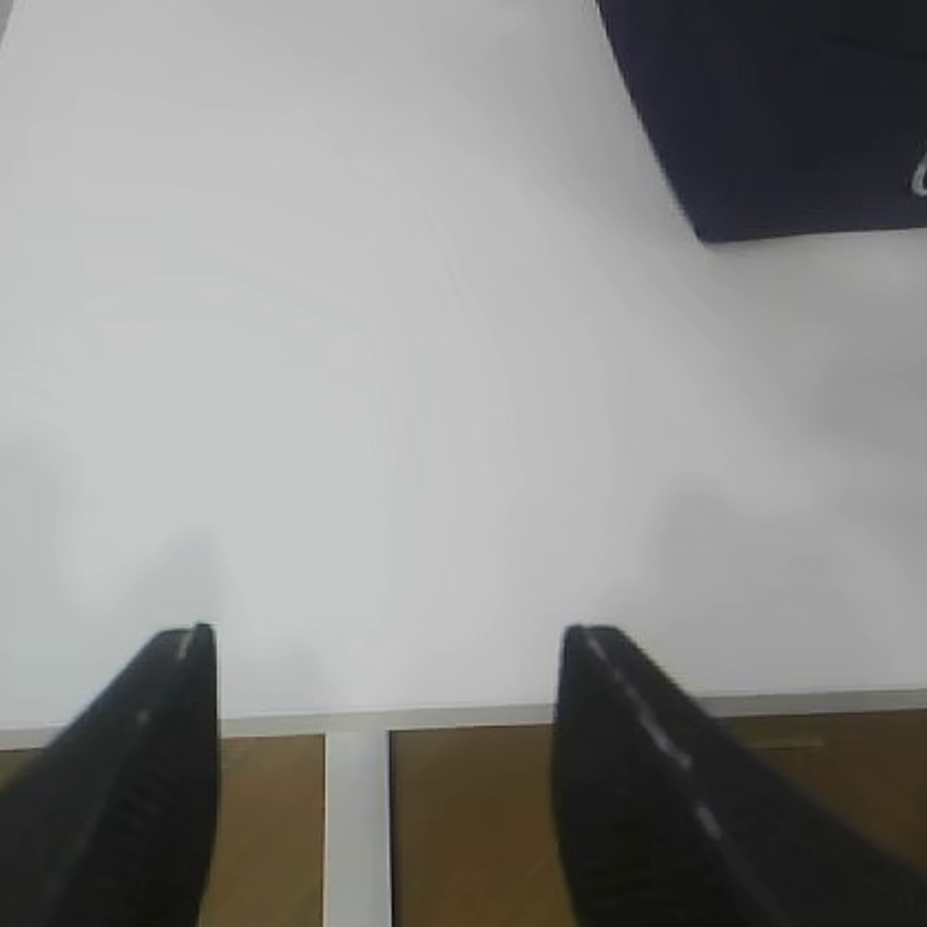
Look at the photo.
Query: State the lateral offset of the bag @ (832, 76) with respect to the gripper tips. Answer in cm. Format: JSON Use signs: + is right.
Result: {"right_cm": 13.7}
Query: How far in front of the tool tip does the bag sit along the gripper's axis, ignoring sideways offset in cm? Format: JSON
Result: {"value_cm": 24.9}
